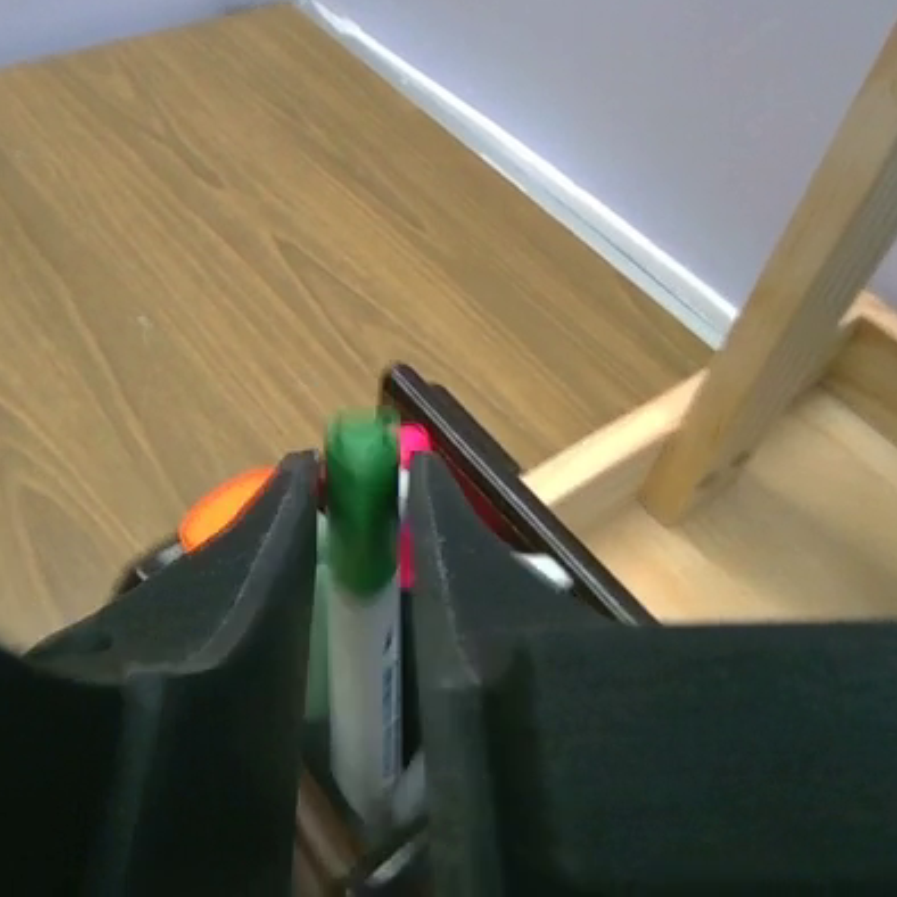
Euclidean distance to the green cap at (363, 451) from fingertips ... 1.3 cm
